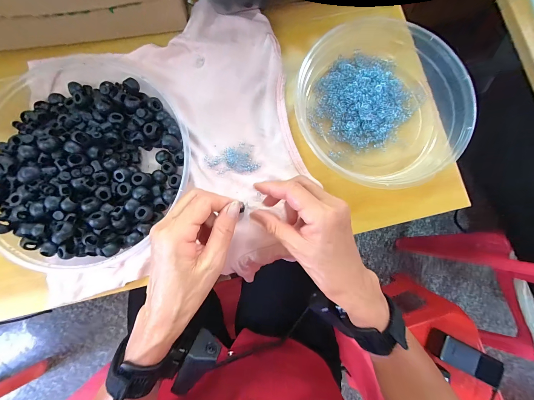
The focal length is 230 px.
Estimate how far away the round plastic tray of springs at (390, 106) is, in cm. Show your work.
Edges: (294, 103), (475, 103)
Physical size ~ 22.1 cm
Apparent size = 475 - 294 = 181 px
Depth = focal length * physical size / apparent size = 230 * 22.1 / 181 = 28.1 cm
